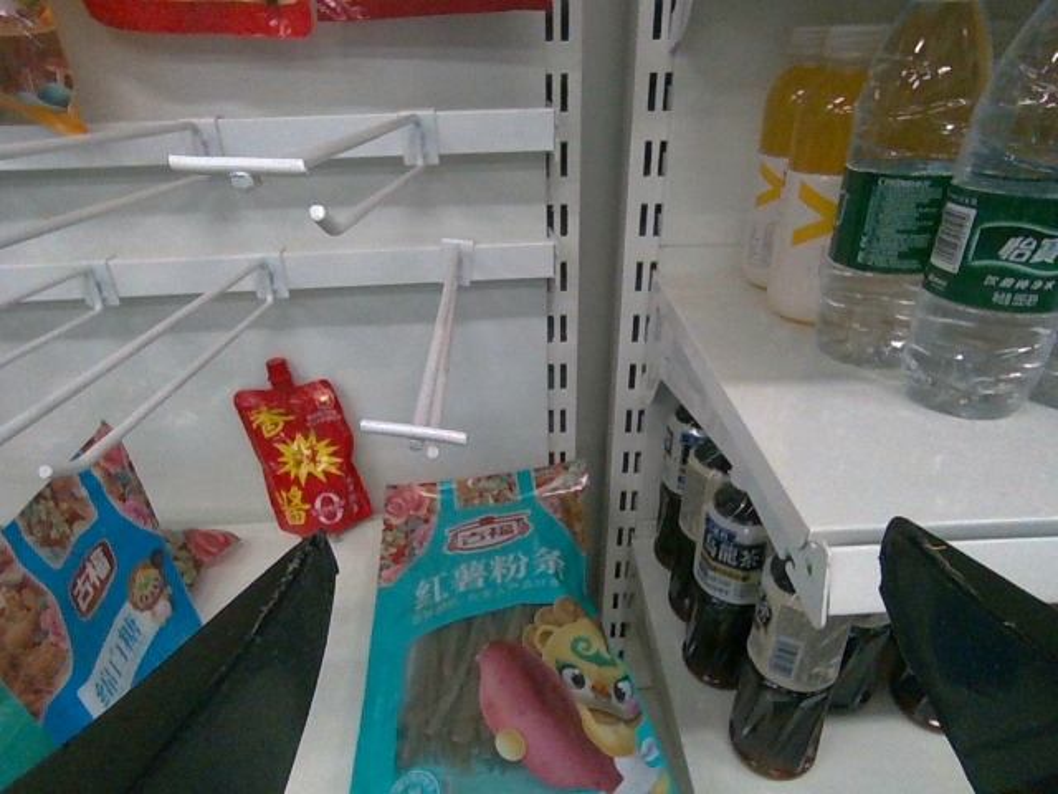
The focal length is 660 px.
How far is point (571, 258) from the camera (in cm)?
57.0
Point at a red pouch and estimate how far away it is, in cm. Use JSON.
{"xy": [298, 457], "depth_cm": 60.4}
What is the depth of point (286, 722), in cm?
8.3
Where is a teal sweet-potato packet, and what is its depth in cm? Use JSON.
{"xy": [498, 660], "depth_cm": 44.6}
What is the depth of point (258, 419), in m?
0.59
